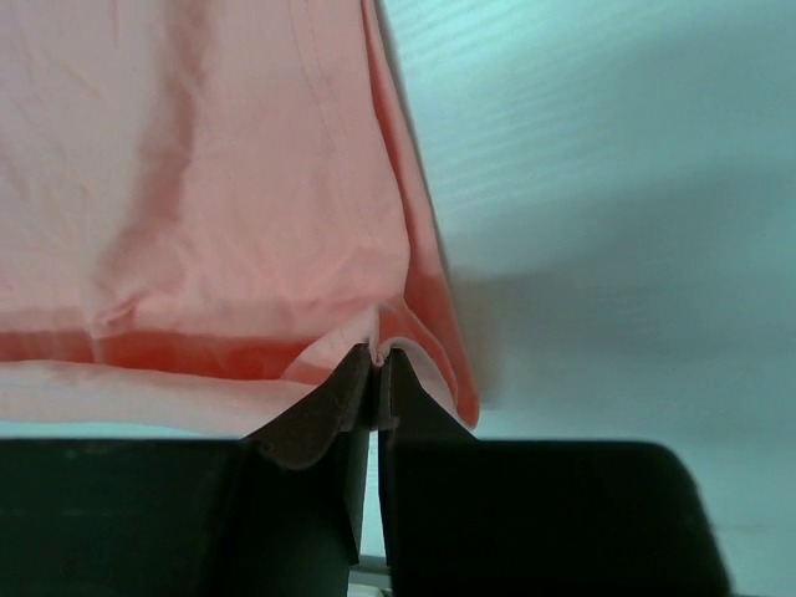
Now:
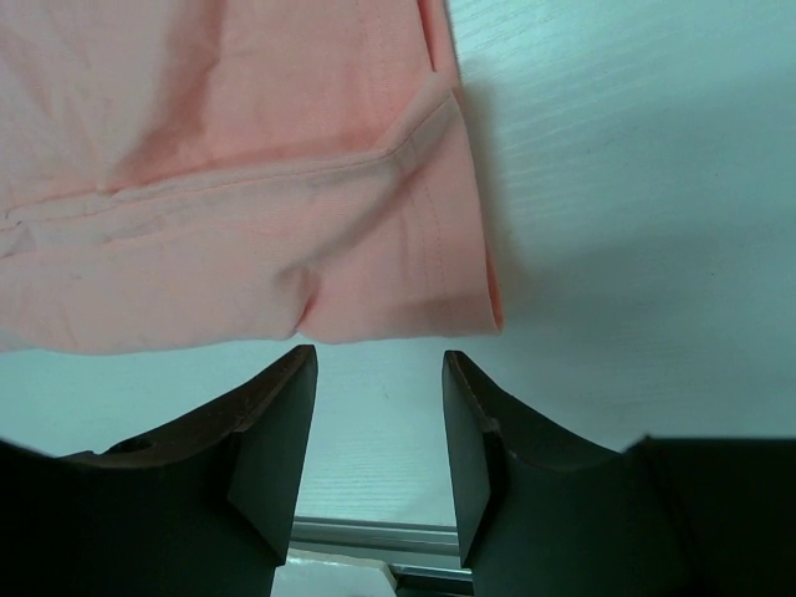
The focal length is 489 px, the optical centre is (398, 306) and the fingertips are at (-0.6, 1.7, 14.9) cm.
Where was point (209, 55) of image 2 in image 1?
[181, 158]
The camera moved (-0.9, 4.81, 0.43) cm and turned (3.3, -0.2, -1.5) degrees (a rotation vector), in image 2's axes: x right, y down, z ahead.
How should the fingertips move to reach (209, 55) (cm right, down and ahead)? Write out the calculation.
Same point in image 1: (181, 158)
Lens distortion: small
With the camera's turn undone = (181, 158) rotated by (-3.3, 0.2, 1.5) degrees = (190, 183)
Shift in y = 183 − 55 = 128 px
Pixels from centre = 183 − 306 = -123 px
Depth = (focal length × move down − pixels from centre × move ahead) / shift = (489 × 4.81 − (-123) × 0.43) / 128 = (2352.09 − (-52.89)) / 128 = 2404.98 / 128 = 18.8 cm
Right of the camera ≈ -7.4 cm
Down from the camera ≈ -9.8 cm
From the fingertips = (right, down, depth) − fingertips = (-7.4, -9.8, 18.8) − (-0.6, 1.7, 14.9) = (-6.8, -11.5, 3.9) cm
If I closed now, would that point be between the fingertips? no
